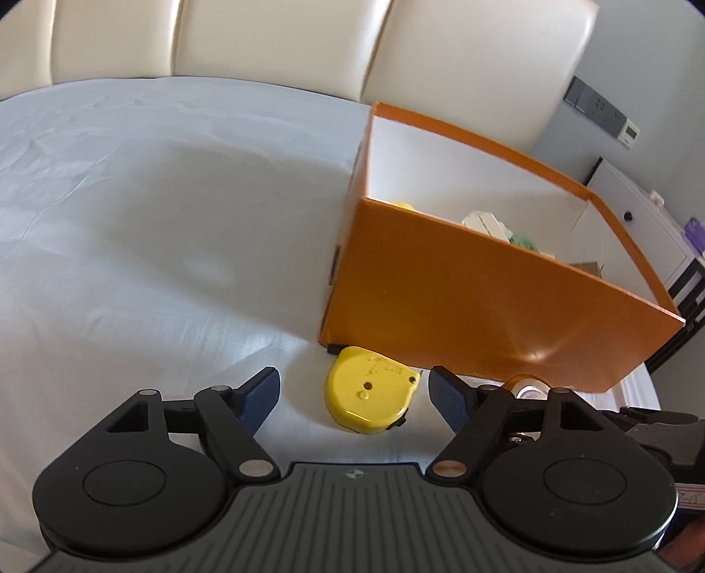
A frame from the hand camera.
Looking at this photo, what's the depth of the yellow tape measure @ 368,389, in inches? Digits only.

7.3

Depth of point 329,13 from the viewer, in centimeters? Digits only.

48.8

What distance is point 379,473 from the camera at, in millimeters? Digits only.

60

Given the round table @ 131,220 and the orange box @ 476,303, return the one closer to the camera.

orange box

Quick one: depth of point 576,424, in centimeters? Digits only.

7.4

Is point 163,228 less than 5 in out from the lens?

No

